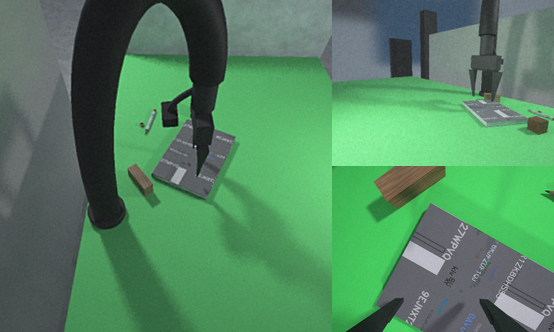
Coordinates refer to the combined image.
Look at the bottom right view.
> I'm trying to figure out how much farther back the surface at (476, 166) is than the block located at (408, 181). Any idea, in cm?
3.1 centimeters.
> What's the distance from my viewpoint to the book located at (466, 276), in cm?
17.4 centimeters.
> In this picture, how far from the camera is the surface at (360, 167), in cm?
18.5 centimeters.
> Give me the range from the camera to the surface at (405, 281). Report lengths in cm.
17.8 centimeters.
